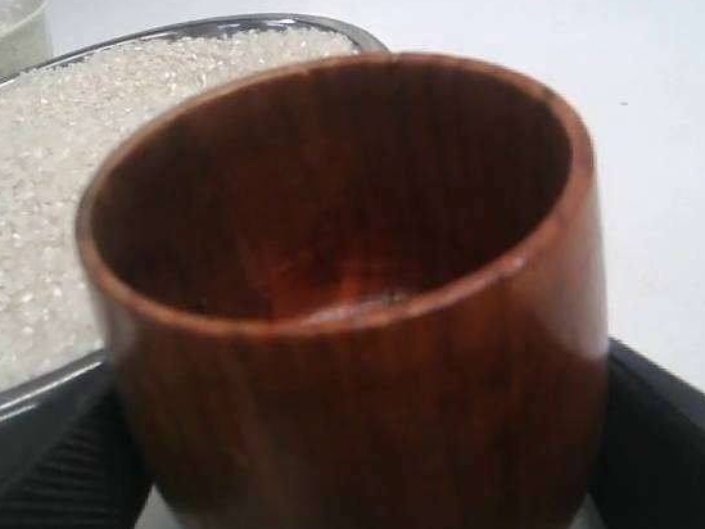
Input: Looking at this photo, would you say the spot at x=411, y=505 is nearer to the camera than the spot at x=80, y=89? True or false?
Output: true
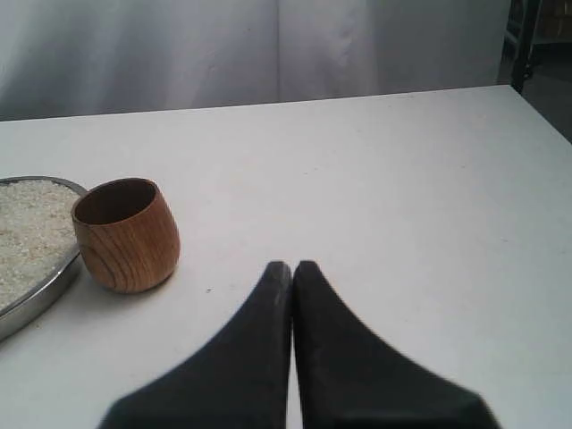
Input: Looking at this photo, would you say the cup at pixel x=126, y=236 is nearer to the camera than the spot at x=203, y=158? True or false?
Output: true
